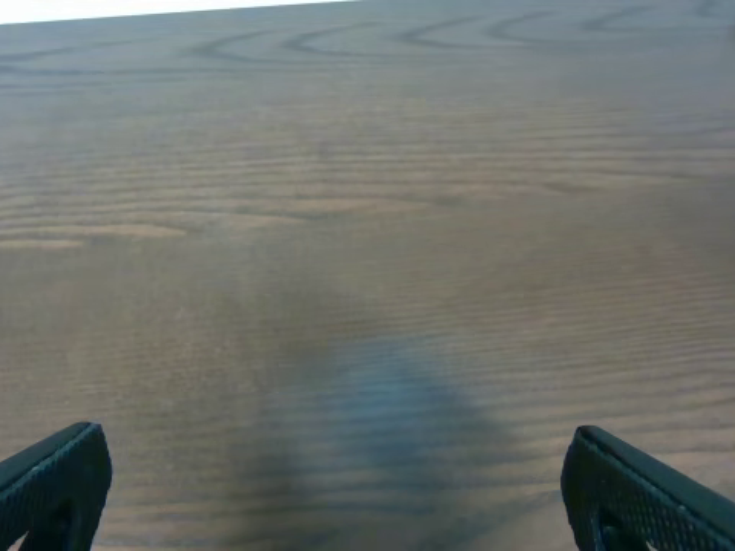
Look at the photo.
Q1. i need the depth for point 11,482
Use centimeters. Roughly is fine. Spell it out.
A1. seven centimetres

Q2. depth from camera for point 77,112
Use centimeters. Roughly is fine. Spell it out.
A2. thirty-eight centimetres

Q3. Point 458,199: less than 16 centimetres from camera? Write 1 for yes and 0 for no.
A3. 0

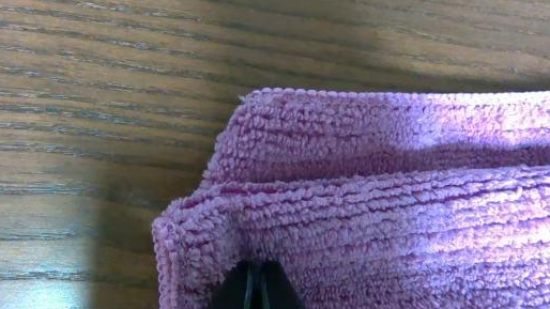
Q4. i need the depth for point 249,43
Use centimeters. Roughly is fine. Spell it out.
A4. ten centimetres

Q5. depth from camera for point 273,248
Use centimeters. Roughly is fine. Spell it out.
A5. nine centimetres

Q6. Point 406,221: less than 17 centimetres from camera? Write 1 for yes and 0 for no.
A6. 1

